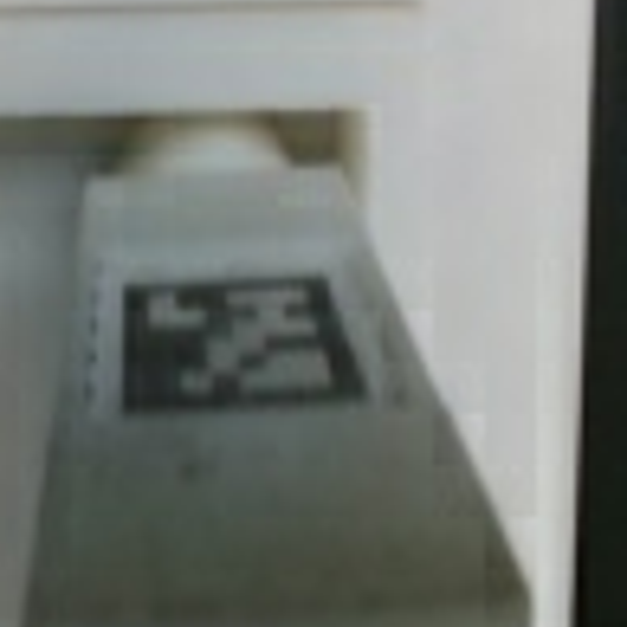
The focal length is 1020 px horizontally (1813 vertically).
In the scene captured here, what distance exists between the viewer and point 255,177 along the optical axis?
0.125 metres

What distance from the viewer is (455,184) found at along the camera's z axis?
0.415ft

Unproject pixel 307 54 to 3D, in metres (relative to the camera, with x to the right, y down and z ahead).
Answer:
(-0.001, -0.017, 0.121)

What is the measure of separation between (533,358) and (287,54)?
0.037 m

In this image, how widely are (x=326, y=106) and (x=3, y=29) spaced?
3.9cm

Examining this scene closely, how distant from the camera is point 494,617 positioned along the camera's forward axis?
0.213 feet

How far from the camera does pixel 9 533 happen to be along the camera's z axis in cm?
15.0

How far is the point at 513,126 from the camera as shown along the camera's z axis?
0.126m

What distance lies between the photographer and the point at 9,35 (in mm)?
116

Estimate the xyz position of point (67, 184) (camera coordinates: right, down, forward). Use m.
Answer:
(-0.035, -0.010, 0.144)

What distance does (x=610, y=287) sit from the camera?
6.38 inches

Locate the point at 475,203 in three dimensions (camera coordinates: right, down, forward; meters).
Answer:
(0.019, -0.008, 0.127)

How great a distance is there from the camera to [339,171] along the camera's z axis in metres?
0.126

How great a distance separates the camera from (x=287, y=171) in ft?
0.415
